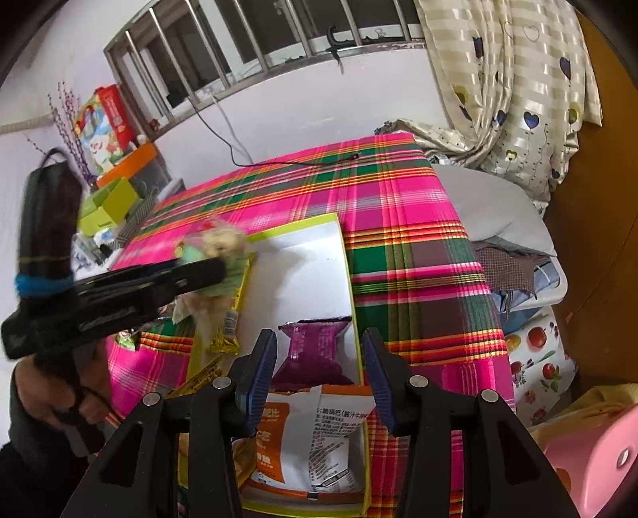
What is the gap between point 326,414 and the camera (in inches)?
4.55

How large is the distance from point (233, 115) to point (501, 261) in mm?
873

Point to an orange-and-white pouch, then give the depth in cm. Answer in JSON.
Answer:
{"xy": [314, 442], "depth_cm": 10.6}

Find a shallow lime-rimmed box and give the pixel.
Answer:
[342, 263]

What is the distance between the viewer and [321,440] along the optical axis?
0.361ft

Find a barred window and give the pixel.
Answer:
(247, 55)

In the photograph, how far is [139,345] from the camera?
0.915 feet

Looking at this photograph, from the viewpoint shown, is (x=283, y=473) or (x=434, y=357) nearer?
(x=283, y=473)

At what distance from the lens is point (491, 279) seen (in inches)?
17.19

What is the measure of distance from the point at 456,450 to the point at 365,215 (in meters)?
0.277

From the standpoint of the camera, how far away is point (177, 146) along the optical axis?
29.29 inches

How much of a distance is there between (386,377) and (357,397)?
0.056m

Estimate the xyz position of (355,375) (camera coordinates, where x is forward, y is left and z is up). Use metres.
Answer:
(0.161, -0.026, -0.074)

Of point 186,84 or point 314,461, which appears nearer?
point 314,461

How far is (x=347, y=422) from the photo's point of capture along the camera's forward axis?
11.6 cm

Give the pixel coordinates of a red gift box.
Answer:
(104, 127)

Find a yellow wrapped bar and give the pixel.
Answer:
[233,314]

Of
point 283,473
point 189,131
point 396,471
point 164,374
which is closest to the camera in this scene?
point 283,473

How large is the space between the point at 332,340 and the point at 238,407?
0.369 feet

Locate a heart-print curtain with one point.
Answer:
(510, 92)

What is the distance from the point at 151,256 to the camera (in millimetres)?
437

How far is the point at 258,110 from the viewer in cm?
63.5

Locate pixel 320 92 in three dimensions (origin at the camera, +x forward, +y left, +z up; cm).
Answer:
(57.0, -0.7, 51.4)
